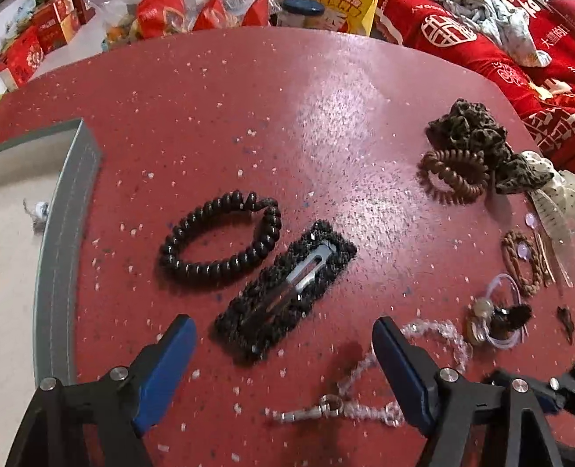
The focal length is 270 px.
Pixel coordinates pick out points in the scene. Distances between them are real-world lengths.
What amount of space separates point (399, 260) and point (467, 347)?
2.92 inches

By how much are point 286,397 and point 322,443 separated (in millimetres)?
31

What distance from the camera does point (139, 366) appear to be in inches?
2.83

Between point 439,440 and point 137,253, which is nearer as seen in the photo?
point 439,440

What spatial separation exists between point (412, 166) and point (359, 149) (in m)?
0.042

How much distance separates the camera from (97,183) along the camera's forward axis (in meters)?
0.138

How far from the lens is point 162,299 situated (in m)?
0.119

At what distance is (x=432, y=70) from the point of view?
262mm

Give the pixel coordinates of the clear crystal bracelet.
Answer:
(368, 390)

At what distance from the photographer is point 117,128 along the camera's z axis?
15.7cm

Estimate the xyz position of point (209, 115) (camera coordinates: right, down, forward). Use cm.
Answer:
(-5.3, -8.2, 17.0)

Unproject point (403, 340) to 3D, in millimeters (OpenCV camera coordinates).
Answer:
(44, 40, 89)

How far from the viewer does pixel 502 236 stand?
6.73 inches

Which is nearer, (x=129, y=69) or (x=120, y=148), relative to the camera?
(x=120, y=148)

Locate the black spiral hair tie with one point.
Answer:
[221,246]

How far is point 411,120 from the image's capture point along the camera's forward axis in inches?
8.01

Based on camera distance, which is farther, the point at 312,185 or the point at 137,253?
the point at 312,185

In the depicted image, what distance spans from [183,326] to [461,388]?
103 mm

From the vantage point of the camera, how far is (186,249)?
0.426ft

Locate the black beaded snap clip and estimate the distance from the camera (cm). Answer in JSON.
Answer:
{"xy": [287, 293], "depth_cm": 12.4}
